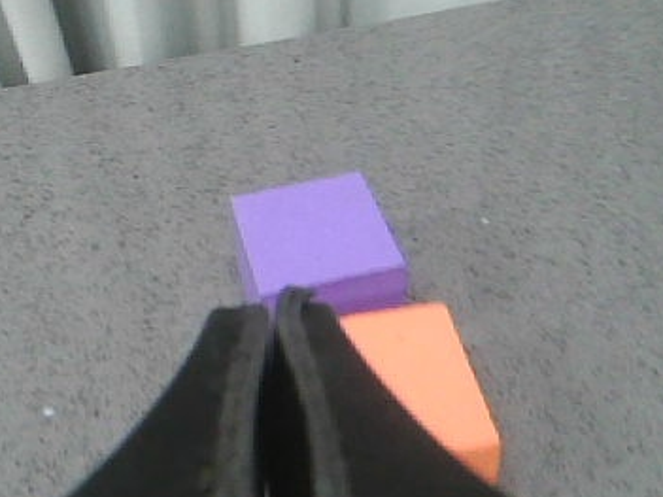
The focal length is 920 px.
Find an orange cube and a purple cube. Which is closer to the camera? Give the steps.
Orange cube: at (408, 344), depth: about 33.7 cm
Purple cube: at (316, 235), depth: about 38.5 cm
Depths: 33.7 < 38.5
Answer: orange cube
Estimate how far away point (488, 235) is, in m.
0.46
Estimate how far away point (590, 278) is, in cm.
43.4
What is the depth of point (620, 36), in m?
0.58
